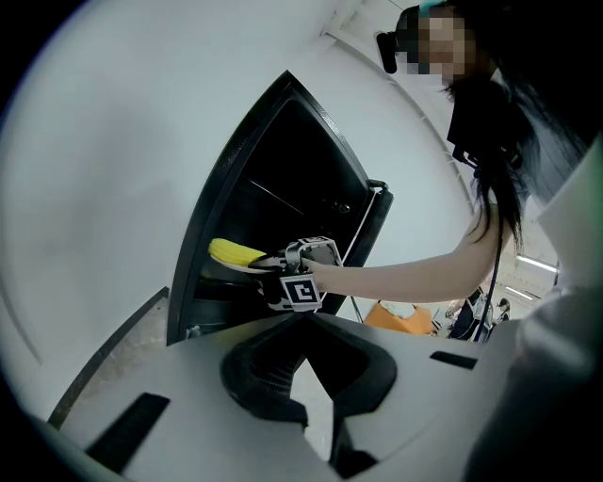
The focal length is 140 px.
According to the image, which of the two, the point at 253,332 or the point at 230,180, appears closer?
the point at 253,332

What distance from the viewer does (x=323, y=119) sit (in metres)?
0.21

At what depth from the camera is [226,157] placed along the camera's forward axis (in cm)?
15.5

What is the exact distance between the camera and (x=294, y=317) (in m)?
0.10

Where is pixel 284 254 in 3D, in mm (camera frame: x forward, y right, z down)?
(272, -35, 27)

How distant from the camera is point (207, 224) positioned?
0.17 m

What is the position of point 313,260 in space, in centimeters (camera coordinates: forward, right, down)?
(28.0, 2.2, 3.9)

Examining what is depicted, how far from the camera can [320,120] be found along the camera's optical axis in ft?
0.69

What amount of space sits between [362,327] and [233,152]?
0.740ft

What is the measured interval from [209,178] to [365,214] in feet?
1.26

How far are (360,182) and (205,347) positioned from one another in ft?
1.37

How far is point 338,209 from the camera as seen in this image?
41.3 cm

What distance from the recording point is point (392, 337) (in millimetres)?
61

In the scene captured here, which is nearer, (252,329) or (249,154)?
(252,329)

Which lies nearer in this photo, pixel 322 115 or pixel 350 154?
pixel 322 115

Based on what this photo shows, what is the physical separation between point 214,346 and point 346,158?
361 millimetres

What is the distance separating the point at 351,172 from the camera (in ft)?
1.06

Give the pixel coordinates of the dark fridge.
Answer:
(284, 178)
